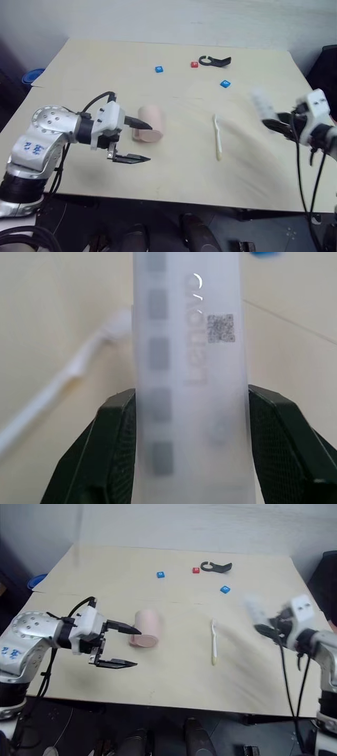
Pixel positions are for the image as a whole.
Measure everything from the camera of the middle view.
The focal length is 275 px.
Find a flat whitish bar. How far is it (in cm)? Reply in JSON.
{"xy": [190, 345], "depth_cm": 9.2}
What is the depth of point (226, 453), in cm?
8.9
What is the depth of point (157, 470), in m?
0.089
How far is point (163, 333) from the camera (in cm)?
9.3
